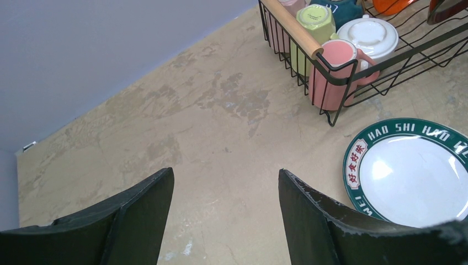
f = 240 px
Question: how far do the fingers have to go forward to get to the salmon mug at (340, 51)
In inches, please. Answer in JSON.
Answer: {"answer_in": 10.2}

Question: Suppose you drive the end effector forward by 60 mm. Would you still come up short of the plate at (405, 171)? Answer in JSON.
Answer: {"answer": true}

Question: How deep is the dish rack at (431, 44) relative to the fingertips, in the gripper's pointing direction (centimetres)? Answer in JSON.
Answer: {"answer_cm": 23.1}

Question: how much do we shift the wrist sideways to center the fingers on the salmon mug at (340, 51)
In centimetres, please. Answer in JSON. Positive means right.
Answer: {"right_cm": 16.7}

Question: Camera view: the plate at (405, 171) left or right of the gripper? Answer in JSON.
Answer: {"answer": "right"}

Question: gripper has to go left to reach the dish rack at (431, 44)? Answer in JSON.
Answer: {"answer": false}

